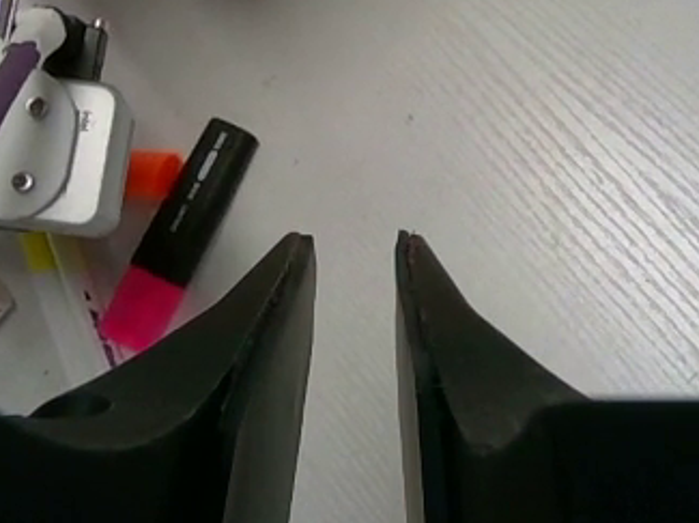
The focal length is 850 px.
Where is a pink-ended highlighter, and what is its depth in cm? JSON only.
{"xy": [181, 233], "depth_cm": 36.1}
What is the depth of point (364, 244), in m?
0.35
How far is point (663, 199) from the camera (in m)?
0.33
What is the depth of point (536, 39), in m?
0.36
